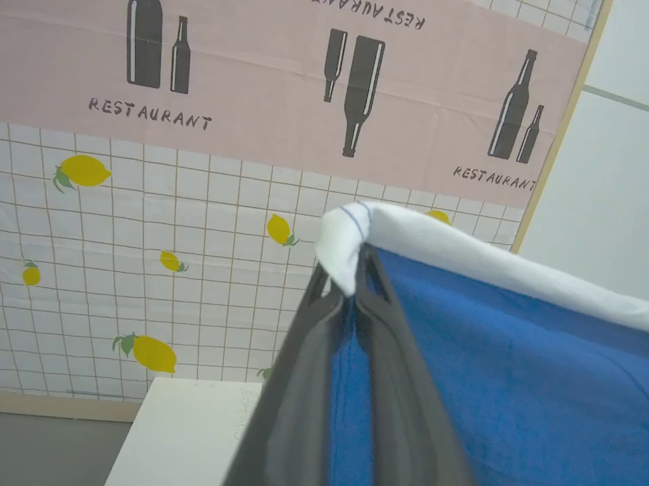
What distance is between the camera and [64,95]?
18.59 inches

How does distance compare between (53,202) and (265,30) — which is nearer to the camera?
(265,30)

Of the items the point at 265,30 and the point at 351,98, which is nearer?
the point at 265,30

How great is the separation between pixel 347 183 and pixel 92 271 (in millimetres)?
471

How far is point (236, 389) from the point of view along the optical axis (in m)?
0.709

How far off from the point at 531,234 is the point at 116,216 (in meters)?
0.927

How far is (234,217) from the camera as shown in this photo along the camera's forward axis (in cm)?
57.6

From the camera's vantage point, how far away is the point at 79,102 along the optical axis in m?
0.478

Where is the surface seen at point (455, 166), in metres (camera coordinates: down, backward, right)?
(-0.138, -0.585, 0.234)

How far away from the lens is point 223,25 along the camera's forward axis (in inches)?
18.14

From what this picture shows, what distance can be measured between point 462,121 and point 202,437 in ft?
2.345

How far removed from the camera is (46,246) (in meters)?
0.561

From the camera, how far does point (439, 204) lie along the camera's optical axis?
60.9 centimetres

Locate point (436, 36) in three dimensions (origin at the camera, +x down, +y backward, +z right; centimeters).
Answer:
(-32.4, -49.9, 17.4)

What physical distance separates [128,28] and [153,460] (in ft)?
2.168

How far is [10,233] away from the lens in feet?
1.789

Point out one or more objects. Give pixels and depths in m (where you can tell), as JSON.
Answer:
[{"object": "backdrop panel", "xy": [106, 236], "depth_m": 0.565}, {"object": "white box", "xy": [188, 432], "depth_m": 0.604}, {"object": "garment", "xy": [546, 378]}]

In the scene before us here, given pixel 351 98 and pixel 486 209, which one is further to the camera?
pixel 486 209
